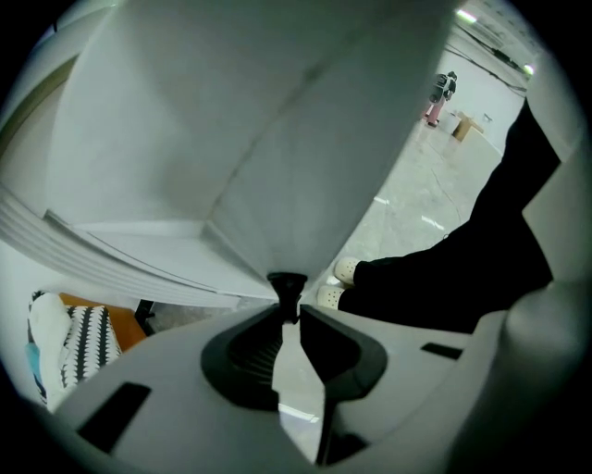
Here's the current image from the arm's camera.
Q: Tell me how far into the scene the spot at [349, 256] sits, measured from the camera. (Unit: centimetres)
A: 63.3 centimetres
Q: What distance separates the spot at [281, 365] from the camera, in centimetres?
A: 45.7 centimetres
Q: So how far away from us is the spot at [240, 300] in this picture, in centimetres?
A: 58.2 centimetres
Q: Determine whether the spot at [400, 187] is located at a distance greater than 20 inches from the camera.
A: Yes
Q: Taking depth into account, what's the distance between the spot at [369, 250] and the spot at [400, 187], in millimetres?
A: 637 millimetres
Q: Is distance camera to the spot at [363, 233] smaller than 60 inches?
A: Yes
